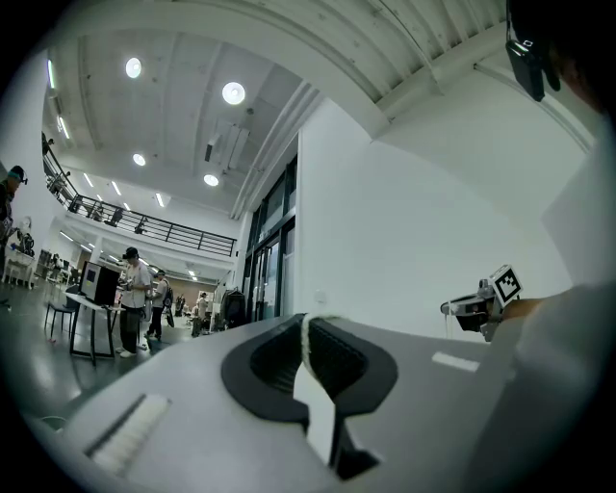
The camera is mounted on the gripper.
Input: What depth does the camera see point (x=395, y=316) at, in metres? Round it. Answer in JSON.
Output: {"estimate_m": 0.7}
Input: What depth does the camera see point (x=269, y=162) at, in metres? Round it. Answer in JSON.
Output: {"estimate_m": 4.0}
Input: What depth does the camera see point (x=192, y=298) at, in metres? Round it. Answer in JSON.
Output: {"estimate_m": 5.7}
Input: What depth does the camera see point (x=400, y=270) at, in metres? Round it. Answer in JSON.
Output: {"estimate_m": 0.7}
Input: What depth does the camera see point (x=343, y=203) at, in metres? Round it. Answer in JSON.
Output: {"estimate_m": 1.2}
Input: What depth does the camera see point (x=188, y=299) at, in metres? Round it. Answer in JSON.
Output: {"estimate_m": 5.6}
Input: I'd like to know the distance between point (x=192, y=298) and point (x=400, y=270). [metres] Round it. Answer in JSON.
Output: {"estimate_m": 8.1}
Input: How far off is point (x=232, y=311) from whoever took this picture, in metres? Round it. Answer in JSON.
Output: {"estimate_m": 3.2}
